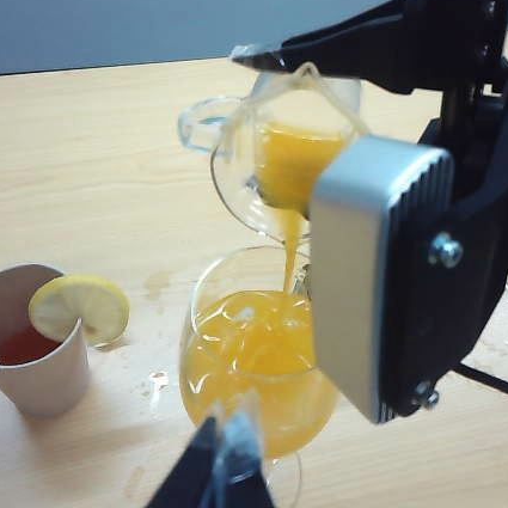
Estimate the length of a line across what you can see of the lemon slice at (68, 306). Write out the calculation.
Real size ≈ 5.8 cm
Opposite edges: (30, 301), (129, 316)
Size in pixels = √((129 − 30)² + (316 − 301)²) = 100 px
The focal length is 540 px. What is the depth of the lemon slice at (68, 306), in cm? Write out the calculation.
Distance = focal length × real size ÷ size in pixels = 540 × 5.8 ÷ 100 = 31.3 cm
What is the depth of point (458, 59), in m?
0.156
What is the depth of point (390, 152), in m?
0.115
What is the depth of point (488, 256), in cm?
13.0
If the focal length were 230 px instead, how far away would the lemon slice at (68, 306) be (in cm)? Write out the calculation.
Distance = focal length × real size ÷ size in pixels = 230 × 5.8 ÷ 100 = 13.3 cm
